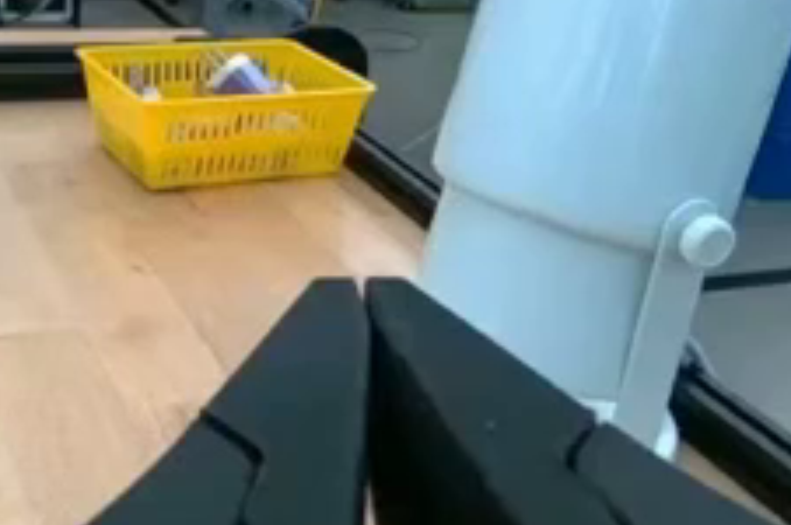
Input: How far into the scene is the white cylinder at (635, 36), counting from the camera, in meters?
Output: Roughly 0.359 meters
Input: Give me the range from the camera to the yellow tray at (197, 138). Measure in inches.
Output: Roughly 25.4 inches
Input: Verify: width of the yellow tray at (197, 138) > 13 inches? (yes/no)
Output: No
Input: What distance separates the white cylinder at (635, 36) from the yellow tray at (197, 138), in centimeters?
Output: Roughly 32.4 centimeters
